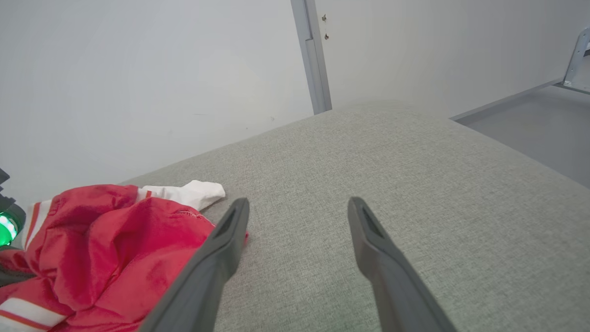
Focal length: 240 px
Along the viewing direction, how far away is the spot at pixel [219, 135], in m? 0.549
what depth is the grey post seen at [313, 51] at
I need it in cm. 58.6
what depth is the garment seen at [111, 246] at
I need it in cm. 17.3
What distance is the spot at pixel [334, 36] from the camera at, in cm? 58.5
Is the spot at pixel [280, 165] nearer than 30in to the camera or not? Yes.
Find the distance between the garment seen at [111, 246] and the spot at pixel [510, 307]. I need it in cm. 26.2
